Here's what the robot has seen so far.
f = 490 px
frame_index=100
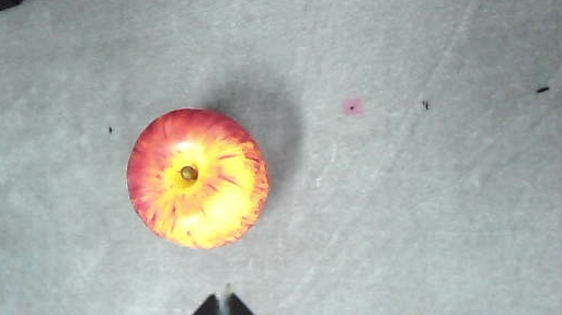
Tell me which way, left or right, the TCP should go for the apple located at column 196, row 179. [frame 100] To reach the apple located at column 196, row 179, the hand has to go left.
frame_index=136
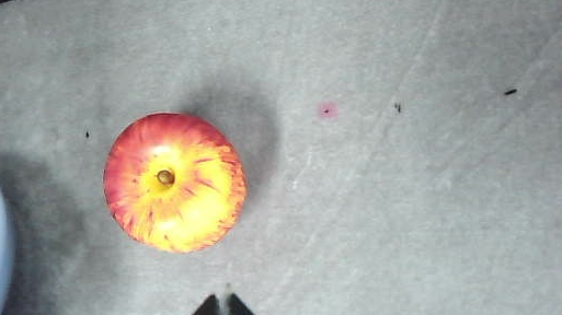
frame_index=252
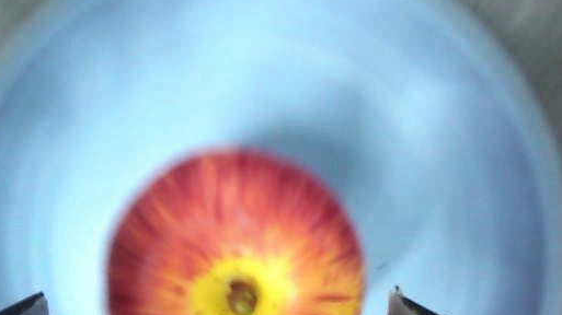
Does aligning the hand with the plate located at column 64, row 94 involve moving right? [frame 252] No
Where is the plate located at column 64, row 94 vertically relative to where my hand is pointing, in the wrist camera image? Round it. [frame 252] In the tool frame, the plate located at column 64, row 94's up/down displacement from the approach line is 5 centimetres up.
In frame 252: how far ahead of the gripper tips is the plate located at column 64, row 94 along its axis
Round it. The approach depth from the fingertips to the plate located at column 64, row 94 is about 8 centimetres.
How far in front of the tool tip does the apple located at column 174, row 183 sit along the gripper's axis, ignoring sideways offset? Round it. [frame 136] Along the tool axis, the apple located at column 174, row 183 sits beyond the tool tip by 12 centimetres.
